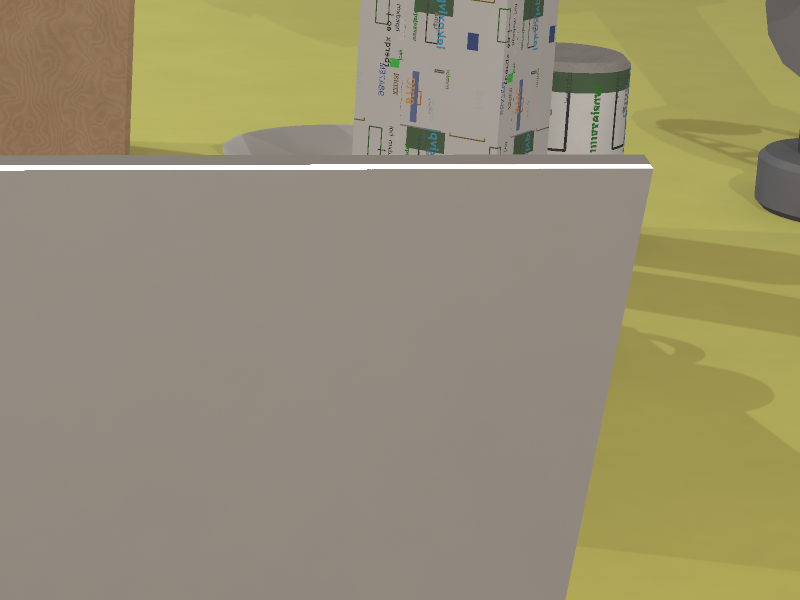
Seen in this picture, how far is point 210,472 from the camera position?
824 mm

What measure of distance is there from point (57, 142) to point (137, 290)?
0.398 m

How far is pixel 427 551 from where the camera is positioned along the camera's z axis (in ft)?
2.830

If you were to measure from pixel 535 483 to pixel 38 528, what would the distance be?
6.29 inches

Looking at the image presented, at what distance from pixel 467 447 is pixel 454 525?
0.099 feet

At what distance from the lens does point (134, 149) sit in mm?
1731

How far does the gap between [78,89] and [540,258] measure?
40.4 centimetres

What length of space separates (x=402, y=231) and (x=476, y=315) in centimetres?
4.1

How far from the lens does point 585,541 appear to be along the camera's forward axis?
3.536 ft

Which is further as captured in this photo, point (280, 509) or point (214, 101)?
point (214, 101)

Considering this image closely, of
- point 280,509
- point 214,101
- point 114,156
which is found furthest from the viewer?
point 214,101

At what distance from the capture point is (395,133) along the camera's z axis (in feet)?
4.805

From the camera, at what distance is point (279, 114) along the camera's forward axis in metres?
1.869

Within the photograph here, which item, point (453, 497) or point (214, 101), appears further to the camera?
point (214, 101)

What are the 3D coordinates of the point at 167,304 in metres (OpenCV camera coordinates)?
(-0.069, 0.001, 0.788)

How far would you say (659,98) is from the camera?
201.3 cm

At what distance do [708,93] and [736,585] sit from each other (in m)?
1.046

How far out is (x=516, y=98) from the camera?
56.87 inches

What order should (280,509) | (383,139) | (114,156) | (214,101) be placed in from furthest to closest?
(214,101), (383,139), (280,509), (114,156)

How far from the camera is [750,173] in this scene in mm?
1775

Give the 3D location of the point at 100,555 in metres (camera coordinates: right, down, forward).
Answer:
(-0.093, 0.079, 0.830)

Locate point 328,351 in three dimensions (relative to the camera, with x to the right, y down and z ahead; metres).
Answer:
(-0.022, 0.016, 0.812)

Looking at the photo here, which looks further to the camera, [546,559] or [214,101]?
[214,101]
